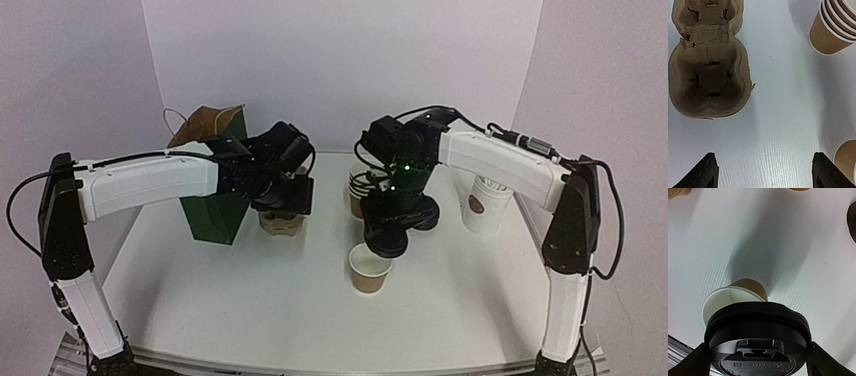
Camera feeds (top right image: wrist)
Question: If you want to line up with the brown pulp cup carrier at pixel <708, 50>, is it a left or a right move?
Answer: left

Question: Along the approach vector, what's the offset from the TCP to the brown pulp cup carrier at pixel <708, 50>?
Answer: 15.4 cm

